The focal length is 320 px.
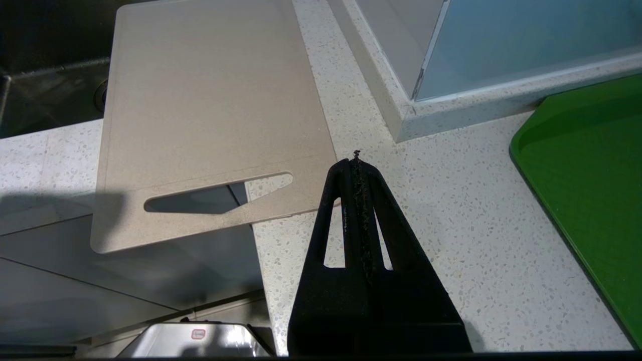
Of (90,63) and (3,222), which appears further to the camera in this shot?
(90,63)

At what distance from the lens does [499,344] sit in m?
0.244

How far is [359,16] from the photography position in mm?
382

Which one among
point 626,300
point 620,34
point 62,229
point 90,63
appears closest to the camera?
point 626,300

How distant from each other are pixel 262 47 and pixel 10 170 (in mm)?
304

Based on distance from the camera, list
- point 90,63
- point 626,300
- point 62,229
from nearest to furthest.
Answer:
point 626,300, point 62,229, point 90,63

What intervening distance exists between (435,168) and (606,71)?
202 millimetres

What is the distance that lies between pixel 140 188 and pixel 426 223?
0.279 meters

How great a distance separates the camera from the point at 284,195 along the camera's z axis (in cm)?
31.6

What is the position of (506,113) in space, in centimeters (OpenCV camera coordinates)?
(20.0, -7.4, 34.8)

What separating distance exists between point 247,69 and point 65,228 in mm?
275

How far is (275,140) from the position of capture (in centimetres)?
34.5

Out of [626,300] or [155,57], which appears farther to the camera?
[155,57]

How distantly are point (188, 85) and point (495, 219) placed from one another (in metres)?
0.361

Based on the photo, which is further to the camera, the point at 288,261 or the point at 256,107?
the point at 256,107

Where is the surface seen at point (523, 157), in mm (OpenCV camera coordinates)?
(205, -24, 327)

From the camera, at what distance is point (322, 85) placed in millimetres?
384

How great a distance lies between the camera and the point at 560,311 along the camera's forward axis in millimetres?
255

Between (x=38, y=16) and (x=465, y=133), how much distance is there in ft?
2.347

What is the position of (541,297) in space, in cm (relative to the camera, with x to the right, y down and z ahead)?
(17.9, 9.5, 26.1)

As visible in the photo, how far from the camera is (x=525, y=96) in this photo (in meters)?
0.328

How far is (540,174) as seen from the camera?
1.036 feet

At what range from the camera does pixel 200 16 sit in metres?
0.444
